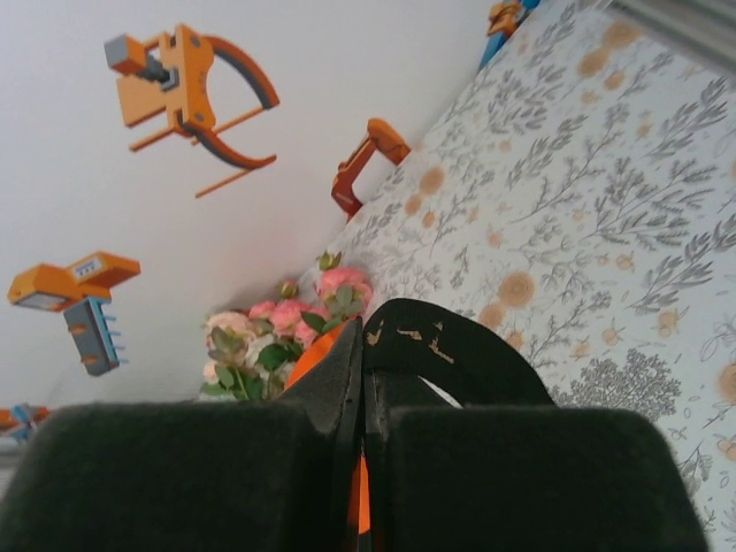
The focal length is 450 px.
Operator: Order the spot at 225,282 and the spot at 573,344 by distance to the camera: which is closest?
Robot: the spot at 573,344
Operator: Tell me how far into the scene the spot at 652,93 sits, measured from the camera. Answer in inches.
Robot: approx. 17.0 inches
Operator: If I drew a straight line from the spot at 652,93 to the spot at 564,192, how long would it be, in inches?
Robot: approx. 4.7 inches
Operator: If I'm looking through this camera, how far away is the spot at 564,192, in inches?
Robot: approx. 18.6 inches
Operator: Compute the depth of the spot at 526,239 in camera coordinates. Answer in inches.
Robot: approx. 19.2 inches
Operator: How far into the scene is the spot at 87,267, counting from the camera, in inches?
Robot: approx. 24.6 inches
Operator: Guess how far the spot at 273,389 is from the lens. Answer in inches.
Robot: approx. 26.1 inches
